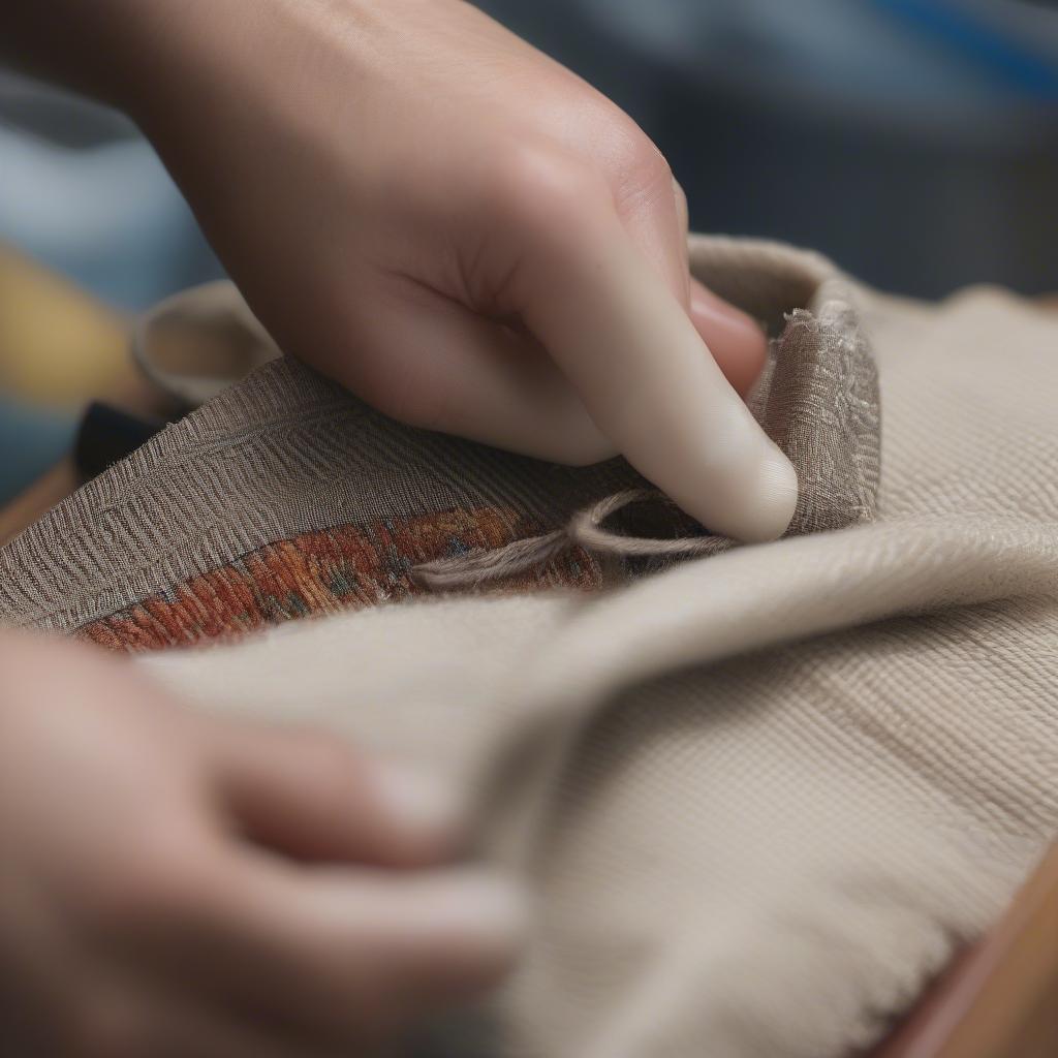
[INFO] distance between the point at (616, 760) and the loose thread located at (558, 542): 7.9 cm
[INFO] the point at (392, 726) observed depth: 30.1 cm
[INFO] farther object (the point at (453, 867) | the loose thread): The loose thread
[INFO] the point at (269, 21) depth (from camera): 44.8 cm
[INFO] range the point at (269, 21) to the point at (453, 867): 24.9 cm
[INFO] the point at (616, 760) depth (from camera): 33.3 cm
